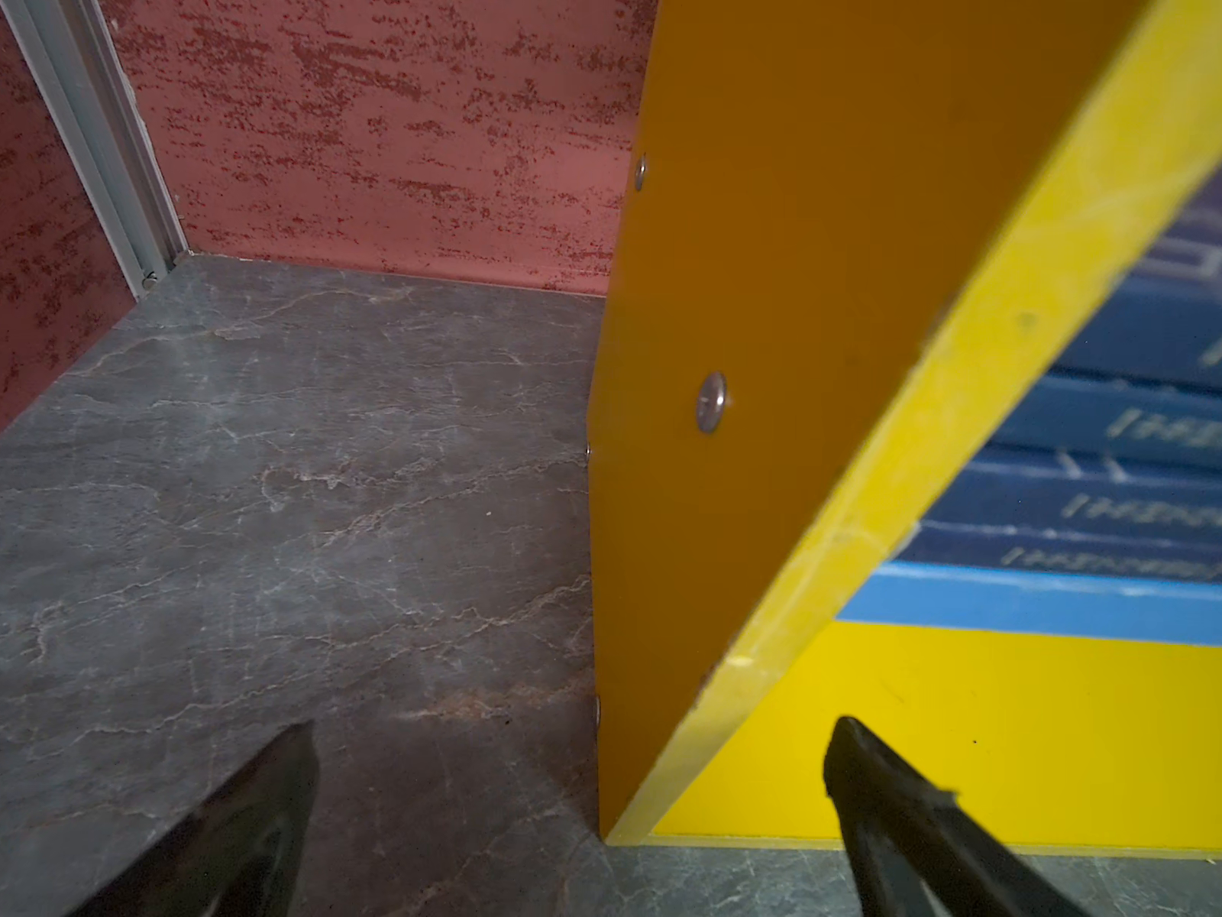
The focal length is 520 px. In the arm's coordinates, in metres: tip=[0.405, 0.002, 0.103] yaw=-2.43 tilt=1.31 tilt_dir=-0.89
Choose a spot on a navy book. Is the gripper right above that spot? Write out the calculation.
Navy book: at (1022, 488)
Spot straight below the gripper: (530, 881)
Offset right in the image ≈ 0.045 m
Offset up in the image ≈ 0.005 m
Image right, in the arm's axes = (cos(yaw), sin(yaw)) = (cos(-2.43), sin(-2.43)) = (-0.757, -0.653)
Image up, in the arm's axes = (-sin(yaw), cos(yaw)) = (0.653, -0.757)
Move = offset right · image right + offset up · image up = 0.045 · (-0.757, -0.653) + 0.005 · (0.653, -0.757) = (-0.031, -0.033) m
Goal = tip + move = (0.405, 0.002) + (-0.031, -0.033) = (0.374, -0.031) m
Length of the move = √((-0.031)² + (-0.033)²) = 0.045 m
Lined up (within 0.02 m)? 0.045 ≥ 0.02, so no
